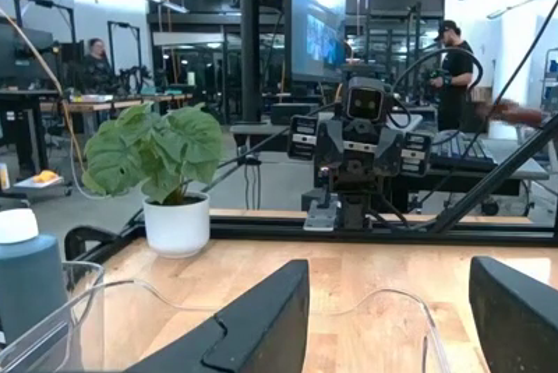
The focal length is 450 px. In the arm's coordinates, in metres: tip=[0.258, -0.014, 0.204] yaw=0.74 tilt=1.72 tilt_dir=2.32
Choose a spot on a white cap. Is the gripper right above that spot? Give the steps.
White cap: at (13, 224)
Spot straight below the gripper: below the picture
Offset right in the picture ≈ -0.249 m
Offset up in the picture ≈ 0.207 m
Picture right, in the arm's axes = (cos(yaw), sin(yaw)) = (cos(0.74), sin(0.74)) = (0.738, 0.674)
Picture up, in the arm's axes = (-sin(yaw), cos(yaw)) = (-0.674, 0.738)
Move = offset right × picture right + offset up × picture up = -0.249 × (0.738, 0.674) + 0.207 × (-0.674, 0.738) = (-0.323, -0.015) m
Target = tip + move = (0.258, -0.014) + (-0.323, -0.015) = (-0.065, -0.029) m
Length of the move = √((-0.323)² + (-0.015)²) = 0.323 m
Lined up (within 0.02 m)? 0.323 ≥ 0.02, so no
